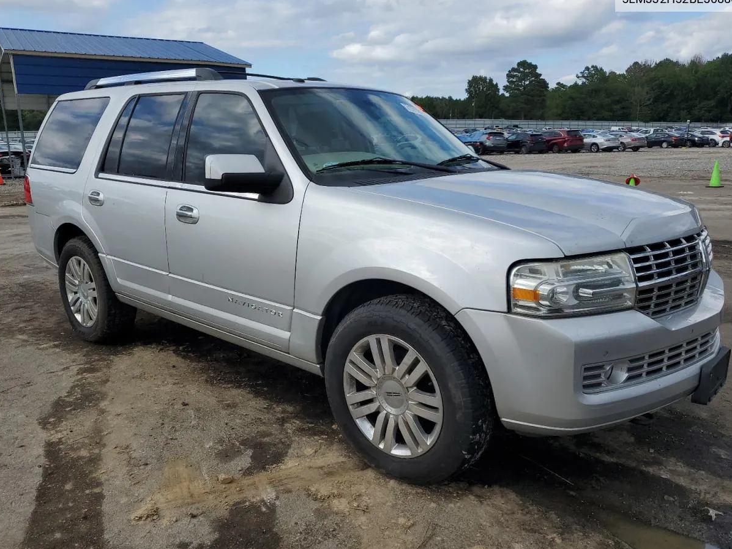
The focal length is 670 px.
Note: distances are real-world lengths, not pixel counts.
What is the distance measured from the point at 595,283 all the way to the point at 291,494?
5.25 ft

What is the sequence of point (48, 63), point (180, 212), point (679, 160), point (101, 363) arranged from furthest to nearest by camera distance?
1. point (679, 160)
2. point (48, 63)
3. point (101, 363)
4. point (180, 212)

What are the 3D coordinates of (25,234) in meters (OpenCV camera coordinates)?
(-5.63, -0.66, 11.12)

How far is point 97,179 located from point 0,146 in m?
26.1

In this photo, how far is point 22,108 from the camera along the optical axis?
80.1 feet

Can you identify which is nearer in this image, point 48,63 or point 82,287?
point 82,287

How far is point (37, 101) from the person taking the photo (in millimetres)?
24368

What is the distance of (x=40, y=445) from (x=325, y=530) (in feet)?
5.67

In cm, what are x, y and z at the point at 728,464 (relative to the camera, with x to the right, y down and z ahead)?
(176, 92, 327)

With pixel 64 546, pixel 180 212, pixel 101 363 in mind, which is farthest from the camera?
pixel 101 363

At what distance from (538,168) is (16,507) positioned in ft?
82.2

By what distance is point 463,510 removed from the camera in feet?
9.42

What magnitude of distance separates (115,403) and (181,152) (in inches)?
61.6

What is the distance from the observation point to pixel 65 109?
210 inches

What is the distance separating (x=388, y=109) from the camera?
4.19 metres

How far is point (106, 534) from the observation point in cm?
274

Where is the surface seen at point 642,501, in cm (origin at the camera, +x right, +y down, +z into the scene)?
(121, 100, 295)

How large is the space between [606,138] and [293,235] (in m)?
44.9

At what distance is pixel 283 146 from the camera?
353cm

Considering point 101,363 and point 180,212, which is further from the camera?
point 101,363

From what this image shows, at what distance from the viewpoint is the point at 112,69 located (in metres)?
21.8

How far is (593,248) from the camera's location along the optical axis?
8.70 feet
